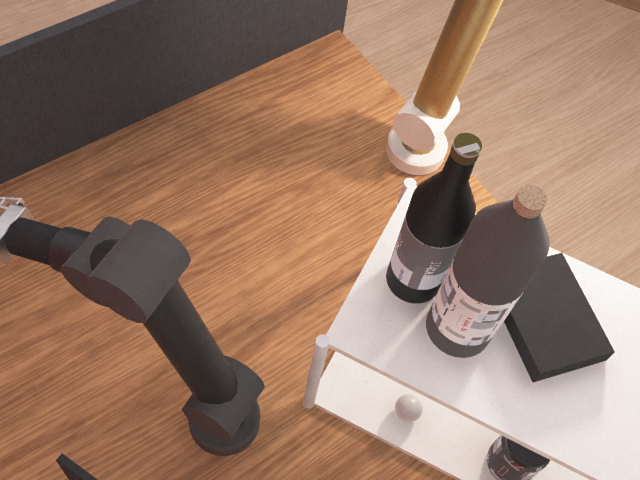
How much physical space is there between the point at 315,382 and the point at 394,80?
144.1cm

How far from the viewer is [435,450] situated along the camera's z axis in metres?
1.22

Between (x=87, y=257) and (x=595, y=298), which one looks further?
(x=595, y=298)

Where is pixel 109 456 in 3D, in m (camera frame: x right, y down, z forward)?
(-0.306, 0.315, 1.188)

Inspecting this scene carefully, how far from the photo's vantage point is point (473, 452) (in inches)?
48.34

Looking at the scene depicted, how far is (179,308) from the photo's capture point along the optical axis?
3.149 feet

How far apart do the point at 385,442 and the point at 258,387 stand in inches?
9.19

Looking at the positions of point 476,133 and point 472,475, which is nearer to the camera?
point 472,475

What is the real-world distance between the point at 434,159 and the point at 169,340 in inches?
26.74

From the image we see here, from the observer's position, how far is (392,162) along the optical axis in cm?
149.5

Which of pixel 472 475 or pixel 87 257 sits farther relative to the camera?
pixel 472 475

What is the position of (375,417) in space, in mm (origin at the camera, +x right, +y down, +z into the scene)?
(84, 270, 1242)

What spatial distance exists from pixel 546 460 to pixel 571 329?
0.20 metres

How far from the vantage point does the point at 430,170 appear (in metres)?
1.49

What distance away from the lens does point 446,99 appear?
1339mm

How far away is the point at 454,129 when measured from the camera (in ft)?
7.67

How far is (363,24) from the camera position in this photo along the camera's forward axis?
2515 mm
